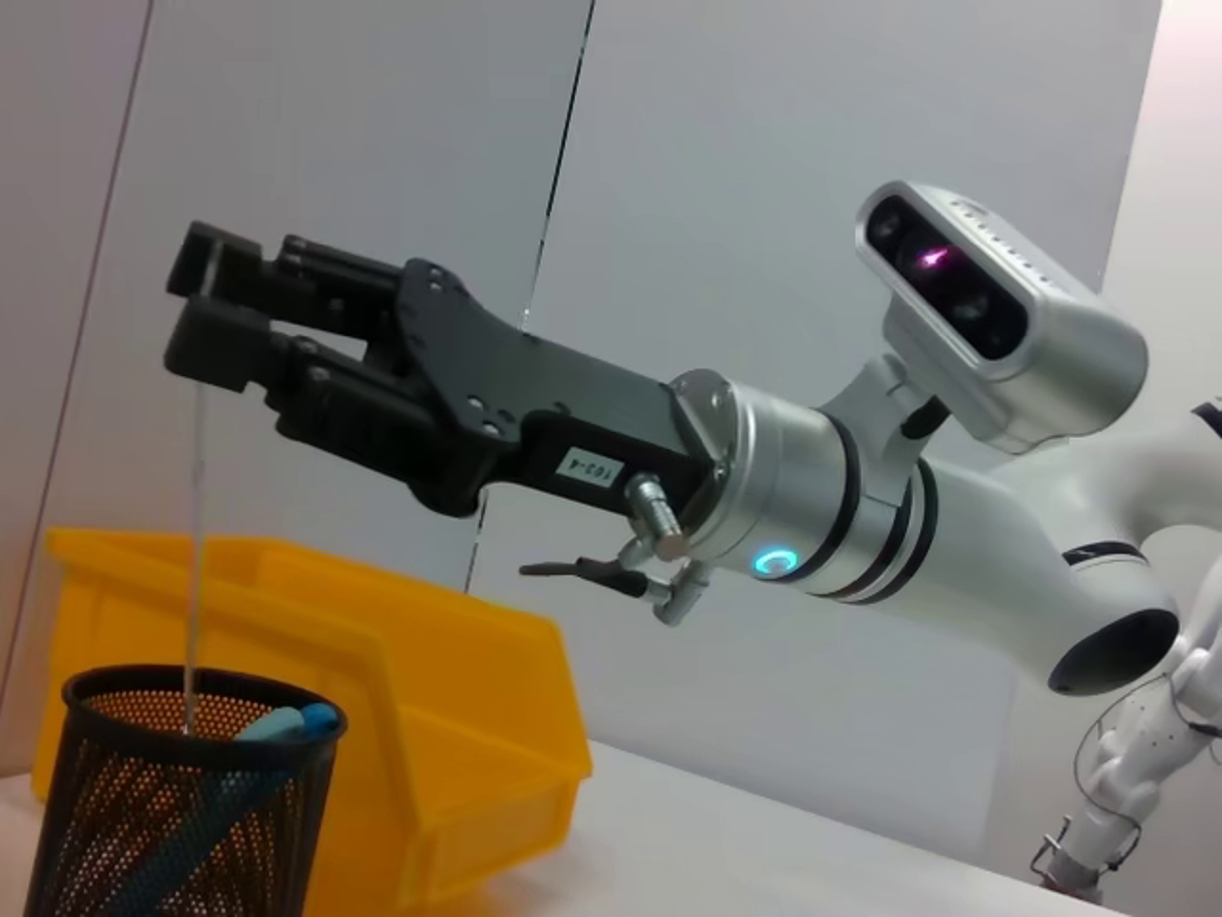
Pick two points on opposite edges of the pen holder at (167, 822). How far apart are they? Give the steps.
True size ≈ 7.5 cm
Opposite edges: (53, 781), (319, 827)
Size in pixels = √((319 − 53)² + (827 − 781)²) = 270 px
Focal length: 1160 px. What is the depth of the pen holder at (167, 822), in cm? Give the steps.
Depth = focal length × true size ÷ size in pixels = 1160 × 7.5 ÷ 270 = 32.2 cm
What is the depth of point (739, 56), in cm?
85.9
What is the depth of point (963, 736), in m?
0.778
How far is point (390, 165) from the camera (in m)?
0.713
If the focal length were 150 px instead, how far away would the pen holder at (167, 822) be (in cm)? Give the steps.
Depth = focal length × true size ÷ size in pixels = 150 × 7.5 ÷ 270 = 4.2 cm
